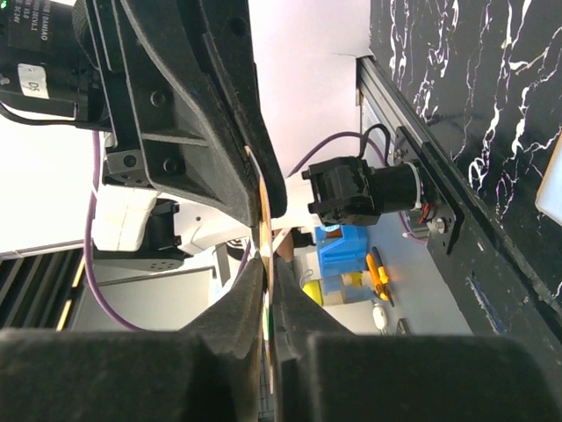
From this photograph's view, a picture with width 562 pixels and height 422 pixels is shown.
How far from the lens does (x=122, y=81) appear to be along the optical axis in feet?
0.58

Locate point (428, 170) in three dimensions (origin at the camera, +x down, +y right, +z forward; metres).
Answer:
(-0.051, 0.183, 0.475)

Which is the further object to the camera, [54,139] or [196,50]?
[54,139]

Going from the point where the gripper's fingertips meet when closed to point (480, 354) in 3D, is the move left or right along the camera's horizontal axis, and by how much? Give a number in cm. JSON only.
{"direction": "right", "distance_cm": 2.2}

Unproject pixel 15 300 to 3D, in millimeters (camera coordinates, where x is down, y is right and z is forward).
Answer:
(684, -2039, 2839)

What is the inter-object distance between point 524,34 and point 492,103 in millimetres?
63

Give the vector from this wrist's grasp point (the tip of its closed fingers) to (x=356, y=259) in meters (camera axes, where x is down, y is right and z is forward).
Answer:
(0.097, 0.188, 0.771)

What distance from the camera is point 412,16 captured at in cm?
45.8

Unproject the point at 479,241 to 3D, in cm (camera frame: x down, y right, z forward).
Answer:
(3.1, 20.2, 38.9)

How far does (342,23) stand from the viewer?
65.1 cm

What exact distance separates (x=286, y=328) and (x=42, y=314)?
143.58 inches

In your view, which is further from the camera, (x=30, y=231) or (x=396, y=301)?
(x=30, y=231)

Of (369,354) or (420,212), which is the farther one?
(420,212)

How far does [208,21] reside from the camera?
147mm

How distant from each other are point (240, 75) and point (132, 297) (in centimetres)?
322.2

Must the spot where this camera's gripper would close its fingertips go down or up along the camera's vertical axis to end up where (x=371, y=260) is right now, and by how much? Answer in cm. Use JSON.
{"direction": "down", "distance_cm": 9.0}

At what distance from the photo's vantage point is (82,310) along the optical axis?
348.9cm

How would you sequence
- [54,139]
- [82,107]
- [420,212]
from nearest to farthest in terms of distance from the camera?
[82,107] < [420,212] < [54,139]

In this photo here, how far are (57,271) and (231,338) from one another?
385.1 cm

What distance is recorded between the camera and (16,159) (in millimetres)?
736

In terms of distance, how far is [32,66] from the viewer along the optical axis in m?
0.21

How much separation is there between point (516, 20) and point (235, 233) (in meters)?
0.37

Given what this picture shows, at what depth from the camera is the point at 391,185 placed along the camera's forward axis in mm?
488

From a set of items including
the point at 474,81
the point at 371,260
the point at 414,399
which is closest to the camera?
the point at 414,399

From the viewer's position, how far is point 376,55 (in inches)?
24.71

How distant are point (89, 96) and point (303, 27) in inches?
19.68

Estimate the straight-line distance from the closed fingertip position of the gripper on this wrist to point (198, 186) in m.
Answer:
0.04
